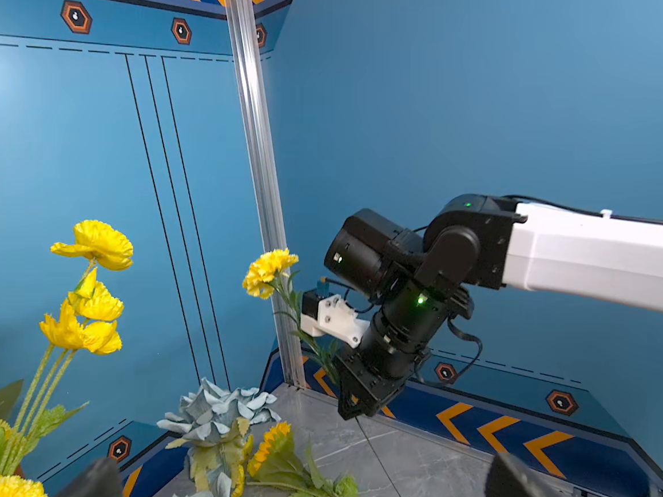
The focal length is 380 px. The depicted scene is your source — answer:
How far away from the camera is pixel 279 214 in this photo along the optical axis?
36.07 inches

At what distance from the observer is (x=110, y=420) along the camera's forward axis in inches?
25.56

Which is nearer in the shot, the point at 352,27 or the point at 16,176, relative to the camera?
the point at 16,176

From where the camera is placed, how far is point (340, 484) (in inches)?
26.04

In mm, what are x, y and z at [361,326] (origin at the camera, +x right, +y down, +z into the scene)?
(31, 82, 429)

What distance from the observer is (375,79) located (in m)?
0.708

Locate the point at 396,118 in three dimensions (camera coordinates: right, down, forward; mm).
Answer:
(112, -218, 705)

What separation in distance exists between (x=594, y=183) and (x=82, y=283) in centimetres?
65.1

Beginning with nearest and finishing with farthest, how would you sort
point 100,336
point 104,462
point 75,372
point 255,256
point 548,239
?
point 104,462 → point 548,239 → point 100,336 → point 75,372 → point 255,256

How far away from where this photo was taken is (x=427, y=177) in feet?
2.306

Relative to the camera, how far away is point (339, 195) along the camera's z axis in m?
0.819

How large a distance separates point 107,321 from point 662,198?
678 mm

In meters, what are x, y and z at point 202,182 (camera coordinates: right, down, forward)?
(-0.270, -0.128, 0.784)

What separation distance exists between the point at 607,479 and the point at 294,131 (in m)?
0.828

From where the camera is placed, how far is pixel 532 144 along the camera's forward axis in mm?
600

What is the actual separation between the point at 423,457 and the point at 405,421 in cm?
16.0

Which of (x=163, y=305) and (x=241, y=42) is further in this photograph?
(x=241, y=42)

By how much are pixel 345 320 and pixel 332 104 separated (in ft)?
1.566

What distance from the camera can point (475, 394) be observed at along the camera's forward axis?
770 mm

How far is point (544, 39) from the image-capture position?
1.830ft

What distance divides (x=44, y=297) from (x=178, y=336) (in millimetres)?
257

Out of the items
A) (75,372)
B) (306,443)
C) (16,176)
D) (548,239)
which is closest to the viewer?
(548,239)

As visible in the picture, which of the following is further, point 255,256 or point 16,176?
point 255,256
